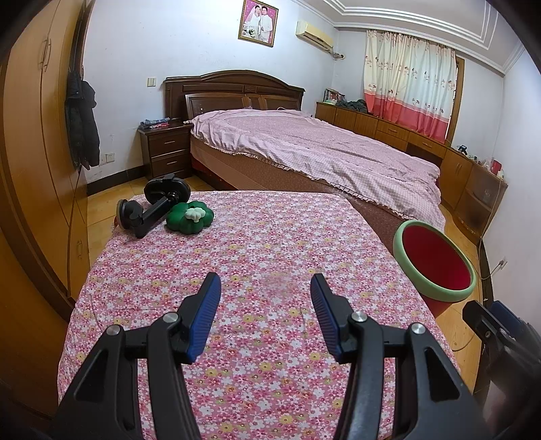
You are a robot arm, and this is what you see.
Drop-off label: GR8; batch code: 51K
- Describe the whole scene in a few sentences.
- This is a bedroom with white walls, a dark wooden headboard and a bed with a pink cover. In the foreground, a flowered cloth has a dumbbell-like black object and a green bundle near its far edge, and dark gripper parts reach in from below. A curtained window and long wooden cabinets are on the right.
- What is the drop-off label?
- GR8
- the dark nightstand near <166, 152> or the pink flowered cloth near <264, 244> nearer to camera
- The pink flowered cloth.
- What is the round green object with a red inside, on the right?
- A basin or tub
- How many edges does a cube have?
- 12
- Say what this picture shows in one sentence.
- A bedroom with a large bed, wooden furniture and a flower-patterned cloth spread out in front of two dark gripper arms.
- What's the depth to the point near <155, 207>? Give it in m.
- 0.36m.
